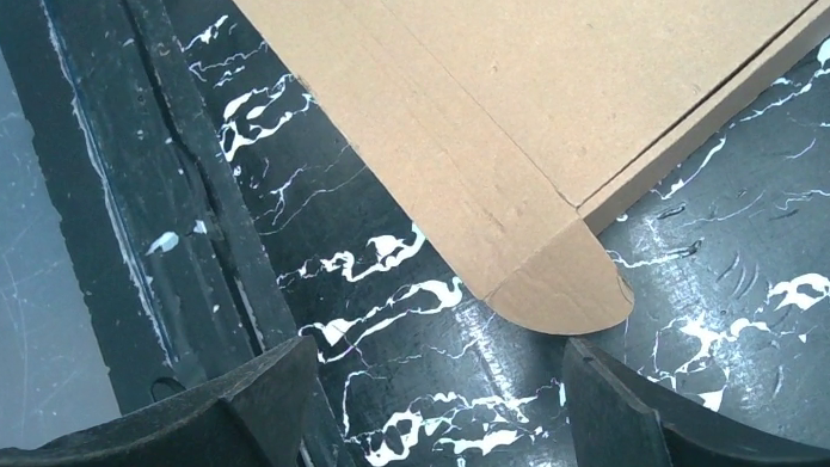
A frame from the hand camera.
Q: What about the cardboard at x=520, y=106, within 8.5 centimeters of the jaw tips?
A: No
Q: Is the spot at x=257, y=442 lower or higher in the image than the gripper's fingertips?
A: Lower
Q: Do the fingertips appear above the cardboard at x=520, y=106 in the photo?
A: No
